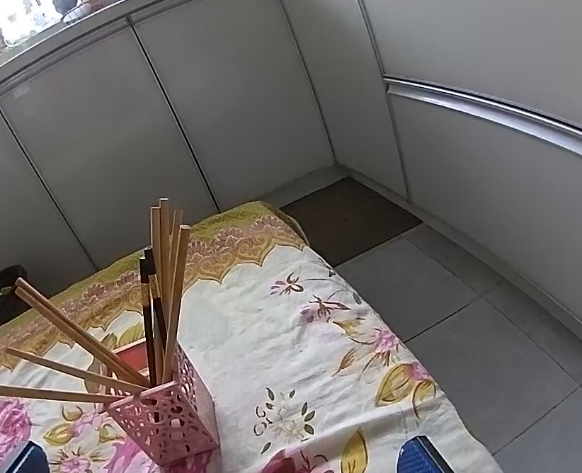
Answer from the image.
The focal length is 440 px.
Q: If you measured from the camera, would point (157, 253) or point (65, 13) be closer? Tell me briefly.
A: Point (157, 253), it seems.
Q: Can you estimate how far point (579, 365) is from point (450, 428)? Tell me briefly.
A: Approximately 20.5 inches.
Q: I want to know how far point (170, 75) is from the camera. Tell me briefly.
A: Looks like 42.9 inches.
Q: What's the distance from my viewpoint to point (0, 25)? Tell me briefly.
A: I'd estimate 50.3 inches.
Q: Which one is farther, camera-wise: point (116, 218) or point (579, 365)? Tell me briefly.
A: Point (116, 218) is deeper.
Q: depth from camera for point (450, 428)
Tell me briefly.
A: Roughly 12.7 inches from the viewpoint.
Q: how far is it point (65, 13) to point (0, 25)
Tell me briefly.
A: Close to 10.6 inches.
